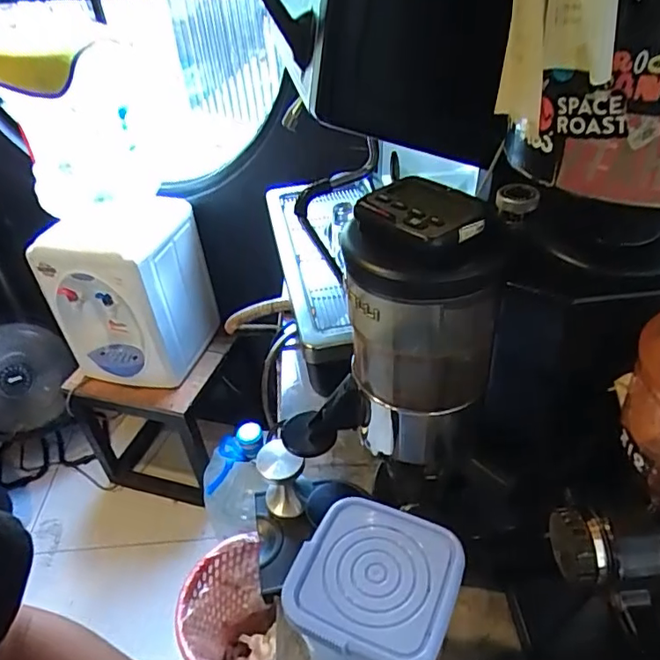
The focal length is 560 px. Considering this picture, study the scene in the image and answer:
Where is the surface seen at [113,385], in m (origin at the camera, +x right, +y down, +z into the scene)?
(-0.594, 0.153, 1.521)

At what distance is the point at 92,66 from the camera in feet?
3.747

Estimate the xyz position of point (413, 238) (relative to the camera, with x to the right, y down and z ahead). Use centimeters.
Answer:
(5.3, -5.9, 35.5)

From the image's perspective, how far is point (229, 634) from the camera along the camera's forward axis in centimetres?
129.7

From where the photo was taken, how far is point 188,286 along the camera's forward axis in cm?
145.9

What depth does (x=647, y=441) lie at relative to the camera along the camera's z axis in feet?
1.152

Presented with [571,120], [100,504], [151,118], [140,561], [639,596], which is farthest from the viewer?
[100,504]

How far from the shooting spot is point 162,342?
55.02 inches

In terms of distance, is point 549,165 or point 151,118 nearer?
point 549,165

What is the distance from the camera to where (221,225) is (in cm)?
136.4

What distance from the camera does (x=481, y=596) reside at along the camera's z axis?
0.554 metres

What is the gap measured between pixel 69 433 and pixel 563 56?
74.69 inches

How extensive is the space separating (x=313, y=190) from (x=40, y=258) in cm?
101.4

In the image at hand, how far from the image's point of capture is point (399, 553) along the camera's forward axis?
1.278 feet

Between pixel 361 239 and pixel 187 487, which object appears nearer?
pixel 361 239

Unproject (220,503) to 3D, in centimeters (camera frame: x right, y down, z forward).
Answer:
(-25.8, 40.9, 130.7)

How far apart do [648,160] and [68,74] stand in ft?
3.196

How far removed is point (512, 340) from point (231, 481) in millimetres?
1002

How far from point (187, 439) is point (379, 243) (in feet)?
4.022

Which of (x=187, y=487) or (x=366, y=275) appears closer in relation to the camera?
(x=366, y=275)

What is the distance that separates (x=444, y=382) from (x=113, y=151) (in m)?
1.028

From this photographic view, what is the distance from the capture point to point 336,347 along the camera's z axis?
58.4cm

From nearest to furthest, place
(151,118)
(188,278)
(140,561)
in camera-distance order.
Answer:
1. (151,118)
2. (188,278)
3. (140,561)
